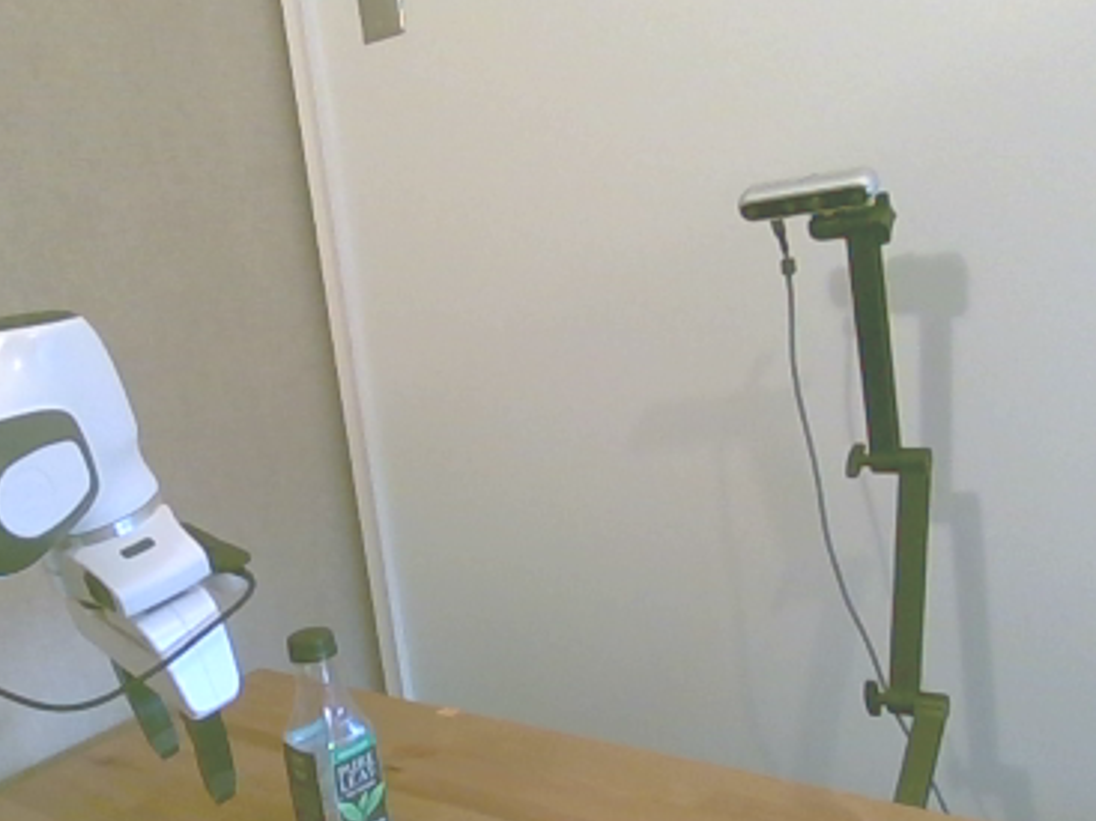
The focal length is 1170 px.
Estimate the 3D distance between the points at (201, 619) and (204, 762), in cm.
12.4
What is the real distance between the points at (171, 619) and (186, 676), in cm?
3.6
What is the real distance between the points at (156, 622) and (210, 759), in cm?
13.0
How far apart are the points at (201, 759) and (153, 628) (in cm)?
12.8
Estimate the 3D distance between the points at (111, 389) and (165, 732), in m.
0.28
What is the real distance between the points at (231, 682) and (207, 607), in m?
0.05
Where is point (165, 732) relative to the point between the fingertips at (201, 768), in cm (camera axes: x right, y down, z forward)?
-3.1, -2.3, 2.2
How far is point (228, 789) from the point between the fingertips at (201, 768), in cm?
4.8
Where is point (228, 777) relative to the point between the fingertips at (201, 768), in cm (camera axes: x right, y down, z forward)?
2.7, -0.2, -4.4
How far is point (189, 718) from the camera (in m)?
0.77
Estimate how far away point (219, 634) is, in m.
0.73
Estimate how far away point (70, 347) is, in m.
0.70
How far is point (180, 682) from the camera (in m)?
0.72
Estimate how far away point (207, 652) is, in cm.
72.7
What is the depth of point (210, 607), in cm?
72.8
